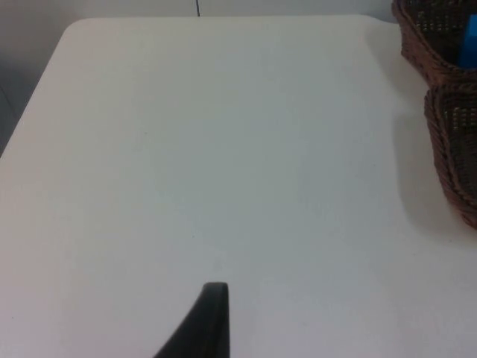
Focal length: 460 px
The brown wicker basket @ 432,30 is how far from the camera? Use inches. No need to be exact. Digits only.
26
